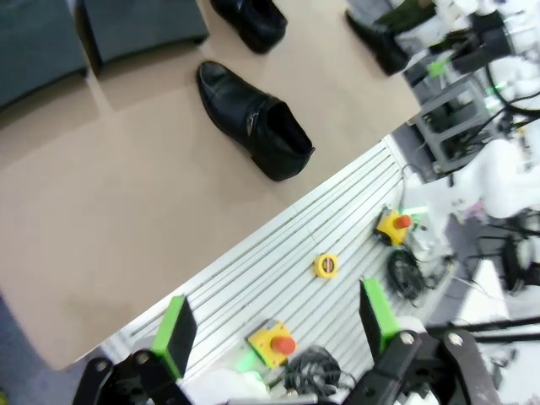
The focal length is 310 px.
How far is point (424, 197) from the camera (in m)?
0.872
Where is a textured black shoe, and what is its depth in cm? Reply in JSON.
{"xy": [257, 120], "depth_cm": 49.2}
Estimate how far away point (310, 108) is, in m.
0.670
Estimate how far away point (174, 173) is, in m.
0.482
